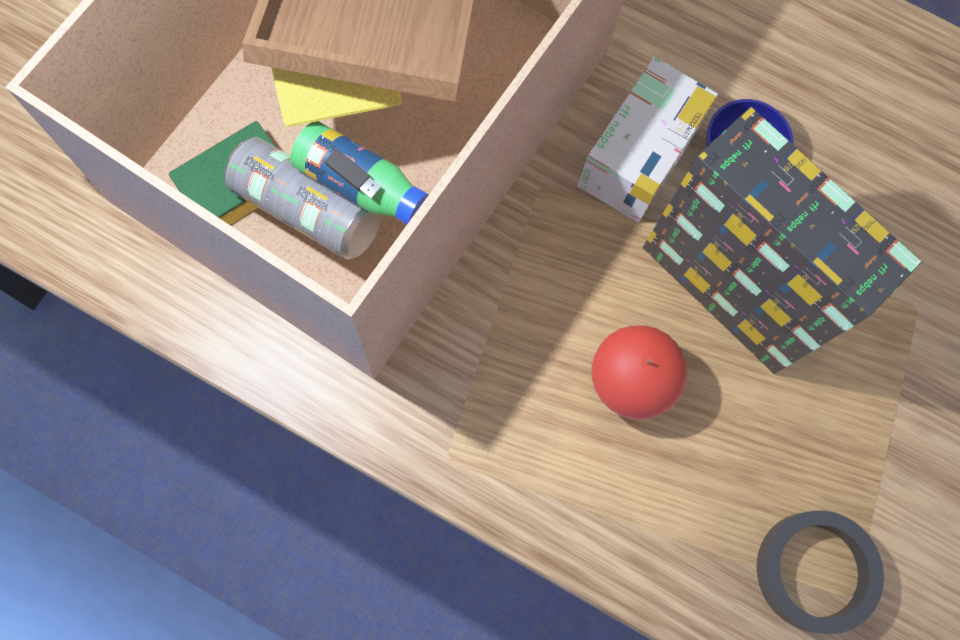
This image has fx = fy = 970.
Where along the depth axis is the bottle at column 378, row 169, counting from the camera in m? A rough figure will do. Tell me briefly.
Maybe 0.77 metres.
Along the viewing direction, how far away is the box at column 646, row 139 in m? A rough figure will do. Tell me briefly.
I'd say 0.86 metres.
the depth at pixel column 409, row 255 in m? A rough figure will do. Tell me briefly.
0.71 metres, roughly.
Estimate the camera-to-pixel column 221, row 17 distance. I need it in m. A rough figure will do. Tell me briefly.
Its depth is about 0.88 metres.
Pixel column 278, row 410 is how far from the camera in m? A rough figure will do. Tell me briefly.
0.86 metres from the camera.
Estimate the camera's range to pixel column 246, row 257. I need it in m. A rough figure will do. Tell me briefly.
Estimated at 0.71 metres.
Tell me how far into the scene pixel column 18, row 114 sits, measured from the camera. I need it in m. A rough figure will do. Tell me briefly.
About 0.92 metres.
